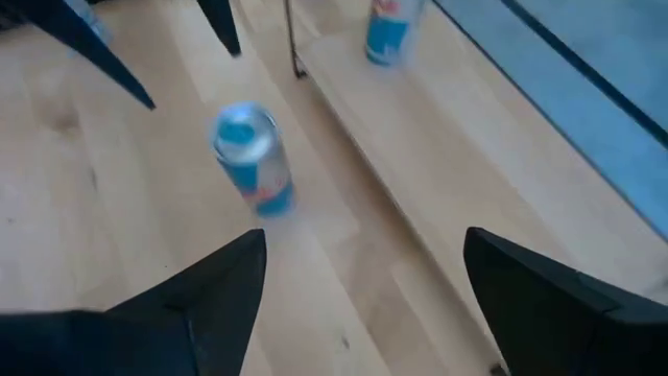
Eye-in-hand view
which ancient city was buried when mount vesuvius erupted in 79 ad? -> pompeii was buried by that eruption, along with nearby towns like herculaneum.
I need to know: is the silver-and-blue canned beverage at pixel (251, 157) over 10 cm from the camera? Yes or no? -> yes
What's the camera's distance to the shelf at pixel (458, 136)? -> 35.8 cm
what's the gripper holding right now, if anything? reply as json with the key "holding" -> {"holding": null}
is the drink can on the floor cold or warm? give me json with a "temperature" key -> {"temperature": "can't tell from the photo"}
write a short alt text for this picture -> a blurry, tilted view past dark gripper fingers of a can on a wooden floor and another on a pale wooden surface.
